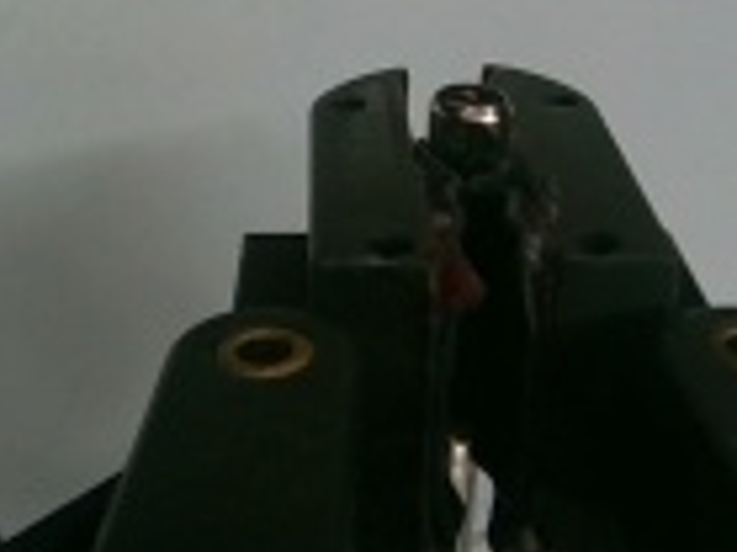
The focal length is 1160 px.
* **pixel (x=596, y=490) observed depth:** 8.5 centimeters
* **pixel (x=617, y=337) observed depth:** 8.2 centimeters
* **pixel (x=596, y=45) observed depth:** 17.9 centimeters
